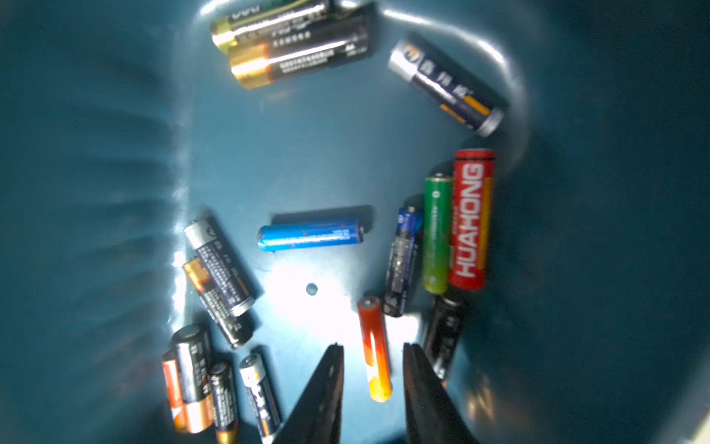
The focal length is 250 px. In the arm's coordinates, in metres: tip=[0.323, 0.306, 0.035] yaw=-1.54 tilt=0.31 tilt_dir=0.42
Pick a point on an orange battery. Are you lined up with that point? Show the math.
Orange battery: pixel (369, 326)
Going straight down, the gripper lands at: (375, 343)
Error right in the image ~ -0.002 m
Error up in the image ~ 0.007 m
Image right, in the arm's axes = (cos(yaw), sin(yaw)) = (cos(-1.54), sin(-1.54)) = (0.031, -1.000)
Image up, in the arm's axes = (-sin(yaw), cos(yaw)) = (1.000, 0.031)
Move = error right * image right + error up * image up = -0.002 * (0.031, -1.000) + 0.007 * (1.000, 0.031) = (0.007, 0.002) m
New position = tip + move = (0.323, 0.306) + (0.007, 0.002) = (0.330, 0.308) m
Length of the move = sqrt(0.007**2 + 0.002**2) = 0.007 m
Lined up (within 0.02 m)? 0.007 < 0.02, so yes
